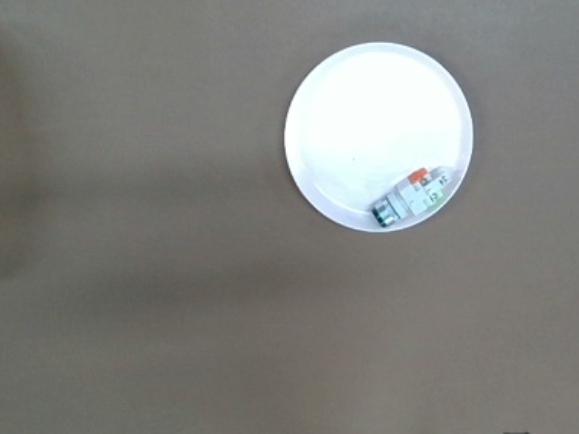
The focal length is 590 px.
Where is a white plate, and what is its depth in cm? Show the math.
Location: (379, 113)
Endpoints: (284, 137), (472, 137)
Apparent span = 472 - 284 = 188 px
Physical span ~ 18.5 cm
Distance = focal length * physical span / apparent span = 590 * 18.5 / 188 = 58.1 cm
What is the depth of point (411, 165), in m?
0.599
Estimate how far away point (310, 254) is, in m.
0.624
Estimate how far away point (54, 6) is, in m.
0.555
